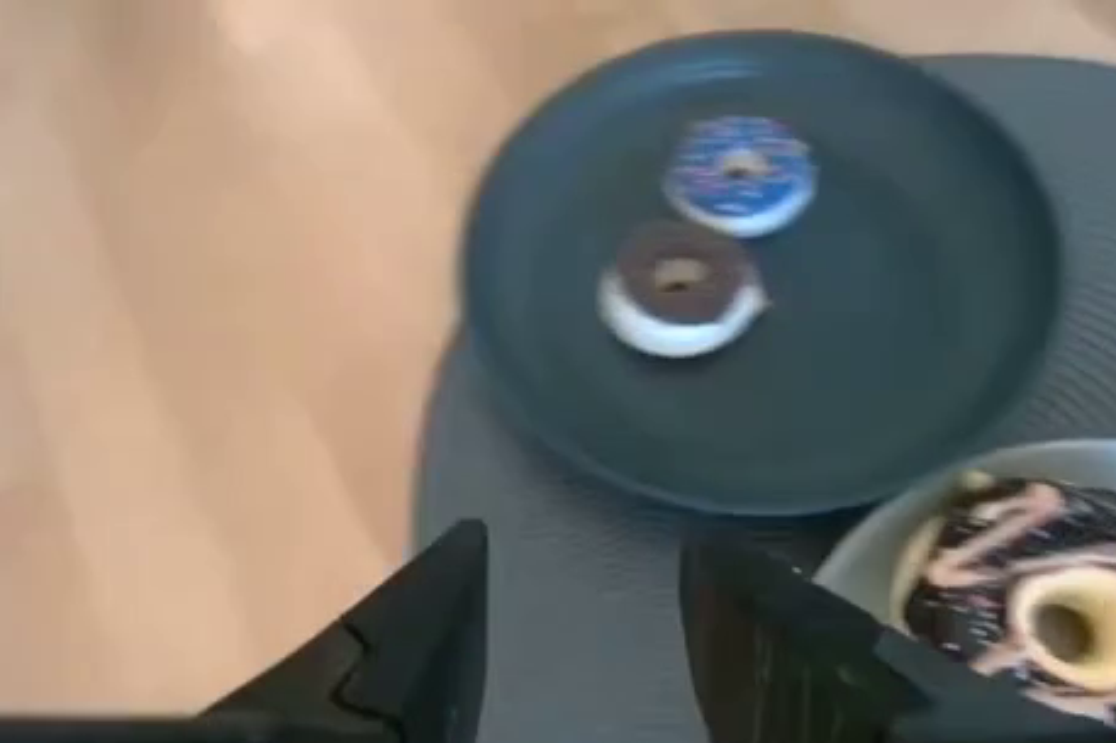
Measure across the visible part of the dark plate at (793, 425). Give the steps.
Actual size ≈ 19.2 cm
Opposite edges: (464, 272), (1058, 272)
Apparent size = 1058 - 464 = 594 px
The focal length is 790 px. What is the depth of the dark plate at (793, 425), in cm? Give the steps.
Distance from the camera = focal length · actual size / apparent size = 790 · 19.2 / 594 = 25.5 cm
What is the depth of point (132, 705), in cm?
25.8
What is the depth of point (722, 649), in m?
0.089
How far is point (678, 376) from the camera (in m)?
0.269
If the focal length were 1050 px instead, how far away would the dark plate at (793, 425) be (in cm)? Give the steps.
Distance from the camera = focal length · actual size / apparent size = 1050 · 19.2 / 594 = 33.9 cm
